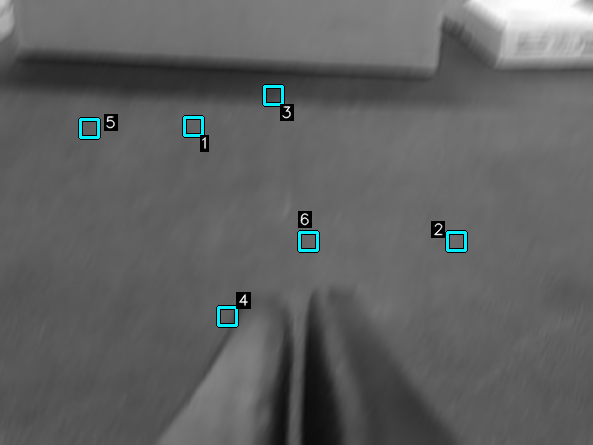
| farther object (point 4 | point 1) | Point 1. |
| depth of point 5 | 79.4 centimetres. |
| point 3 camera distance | 90.2 centimetres. |
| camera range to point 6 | 60.0 centimetres. |
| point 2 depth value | 61.0 centimetres. |
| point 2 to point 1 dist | 29.0 centimetres. |
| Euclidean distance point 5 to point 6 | 28.0 centimetres. |
